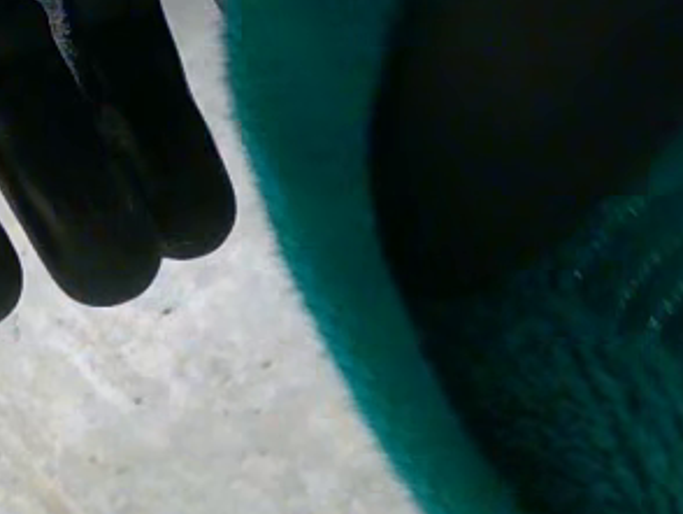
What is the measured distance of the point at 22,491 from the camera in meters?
0.764

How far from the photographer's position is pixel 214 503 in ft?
2.550

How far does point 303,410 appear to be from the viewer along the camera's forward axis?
2.802 feet

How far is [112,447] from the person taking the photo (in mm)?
804

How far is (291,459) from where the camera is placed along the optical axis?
0.816m

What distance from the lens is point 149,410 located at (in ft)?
2.745

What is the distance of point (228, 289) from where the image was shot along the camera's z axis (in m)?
0.950

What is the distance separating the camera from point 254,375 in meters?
0.876

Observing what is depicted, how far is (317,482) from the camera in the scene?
80.2 cm
